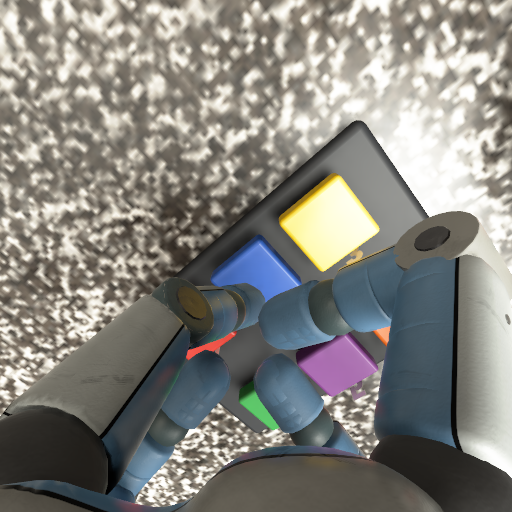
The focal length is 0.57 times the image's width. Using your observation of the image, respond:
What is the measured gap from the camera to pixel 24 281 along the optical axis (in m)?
0.230

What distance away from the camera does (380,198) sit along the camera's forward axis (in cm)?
18.6

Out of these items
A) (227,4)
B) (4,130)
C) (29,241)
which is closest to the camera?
(227,4)

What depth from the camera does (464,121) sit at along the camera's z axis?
7.05 inches

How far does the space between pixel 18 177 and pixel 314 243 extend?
0.199 m

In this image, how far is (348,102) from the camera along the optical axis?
17.7 cm

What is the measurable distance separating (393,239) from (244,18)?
0.156 m

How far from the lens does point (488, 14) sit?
15.9 centimetres

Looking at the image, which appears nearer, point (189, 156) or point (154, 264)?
point (189, 156)

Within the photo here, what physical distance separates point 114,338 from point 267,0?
0.603 ft

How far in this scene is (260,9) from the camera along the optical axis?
0.528 ft

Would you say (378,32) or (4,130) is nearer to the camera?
(378,32)

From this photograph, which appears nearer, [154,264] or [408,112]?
[408,112]

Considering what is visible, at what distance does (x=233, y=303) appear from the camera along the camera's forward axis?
0.118m

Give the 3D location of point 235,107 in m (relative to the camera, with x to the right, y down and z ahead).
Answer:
(-0.012, -0.089, 0.180)

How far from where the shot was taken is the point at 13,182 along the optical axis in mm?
201

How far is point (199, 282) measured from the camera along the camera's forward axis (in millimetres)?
212

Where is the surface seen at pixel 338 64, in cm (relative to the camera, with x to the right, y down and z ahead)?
(4.7, -10.8, 17.0)

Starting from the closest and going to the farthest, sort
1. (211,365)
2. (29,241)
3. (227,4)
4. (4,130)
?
1. (211,365)
2. (227,4)
3. (4,130)
4. (29,241)

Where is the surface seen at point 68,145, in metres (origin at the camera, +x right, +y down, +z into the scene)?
(-0.119, -0.070, 0.191)

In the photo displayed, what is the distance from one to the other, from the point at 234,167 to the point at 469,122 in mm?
144

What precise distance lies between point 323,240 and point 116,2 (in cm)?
17.3

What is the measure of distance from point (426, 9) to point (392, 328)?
183 mm
